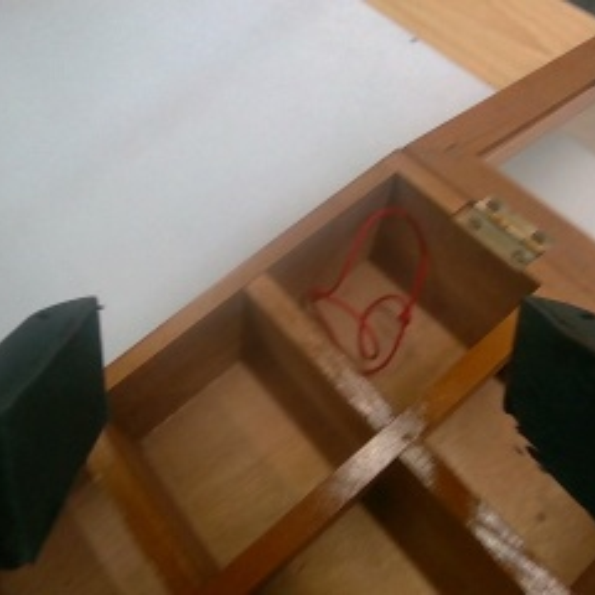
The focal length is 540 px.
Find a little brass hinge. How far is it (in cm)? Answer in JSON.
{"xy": [497, 226], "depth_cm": 16.1}
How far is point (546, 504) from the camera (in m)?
0.17
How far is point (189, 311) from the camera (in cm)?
15.7
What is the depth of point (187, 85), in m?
0.27
